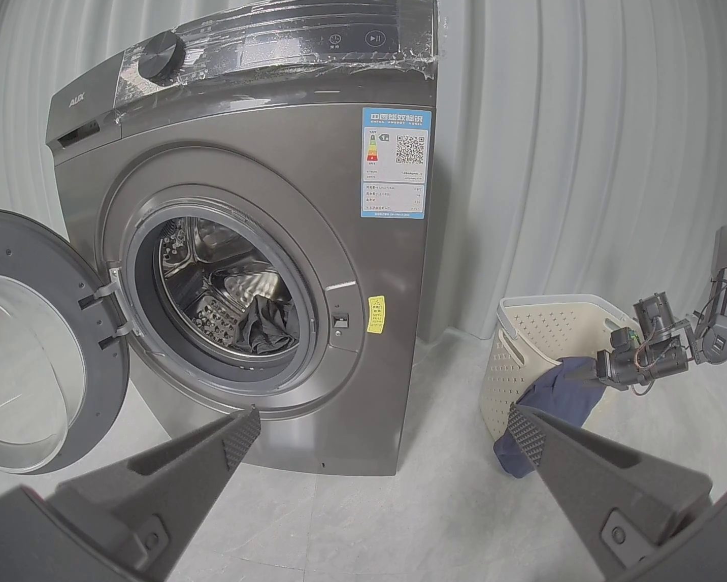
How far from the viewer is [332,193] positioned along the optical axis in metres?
0.258

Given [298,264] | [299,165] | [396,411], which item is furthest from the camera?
[396,411]

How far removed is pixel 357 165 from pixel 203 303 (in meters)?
0.594

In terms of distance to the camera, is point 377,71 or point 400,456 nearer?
point 377,71

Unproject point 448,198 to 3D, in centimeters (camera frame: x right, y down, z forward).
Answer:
(24.7, -26.9, 72.1)

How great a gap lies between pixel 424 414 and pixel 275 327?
1.615ft

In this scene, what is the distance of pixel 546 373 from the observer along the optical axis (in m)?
0.397

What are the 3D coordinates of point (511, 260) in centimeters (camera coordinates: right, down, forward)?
(51.3, -10.2, 83.2)

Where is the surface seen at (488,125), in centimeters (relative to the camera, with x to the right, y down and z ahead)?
(38.7, -51.8, 68.1)

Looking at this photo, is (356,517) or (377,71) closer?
(377,71)

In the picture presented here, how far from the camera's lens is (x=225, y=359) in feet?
1.548

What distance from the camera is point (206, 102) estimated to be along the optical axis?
0.212 meters

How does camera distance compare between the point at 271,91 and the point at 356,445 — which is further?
the point at 356,445

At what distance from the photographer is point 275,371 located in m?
0.419

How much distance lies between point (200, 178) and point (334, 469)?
606mm

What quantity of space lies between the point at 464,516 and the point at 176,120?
32.90 inches

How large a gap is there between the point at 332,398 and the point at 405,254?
261mm

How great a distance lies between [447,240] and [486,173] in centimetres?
26.3

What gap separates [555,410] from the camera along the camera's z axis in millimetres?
397

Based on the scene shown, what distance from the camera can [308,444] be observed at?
48.1 cm

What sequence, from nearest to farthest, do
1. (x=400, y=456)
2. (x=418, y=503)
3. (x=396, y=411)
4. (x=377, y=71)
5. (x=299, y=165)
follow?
(x=377, y=71) < (x=299, y=165) < (x=396, y=411) < (x=418, y=503) < (x=400, y=456)

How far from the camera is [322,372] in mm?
384

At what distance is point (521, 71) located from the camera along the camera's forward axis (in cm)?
54.3
